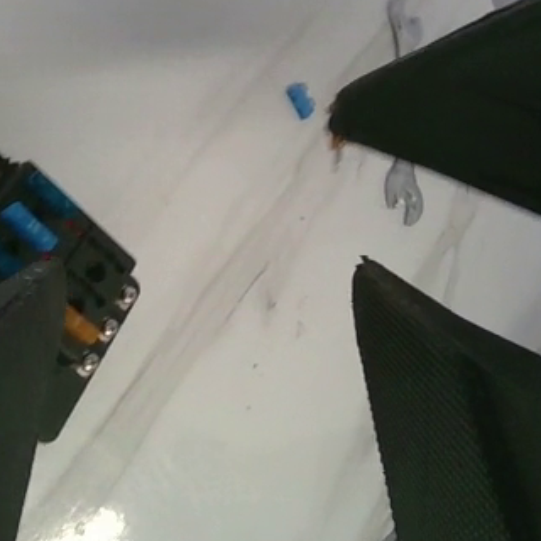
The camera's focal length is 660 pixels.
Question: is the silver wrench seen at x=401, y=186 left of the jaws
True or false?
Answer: false

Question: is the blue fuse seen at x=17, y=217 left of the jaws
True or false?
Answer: true

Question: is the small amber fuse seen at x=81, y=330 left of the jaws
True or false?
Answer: true

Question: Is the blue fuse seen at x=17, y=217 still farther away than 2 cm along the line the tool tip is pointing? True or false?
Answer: true

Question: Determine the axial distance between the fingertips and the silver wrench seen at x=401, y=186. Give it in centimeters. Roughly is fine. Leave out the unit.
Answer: 18

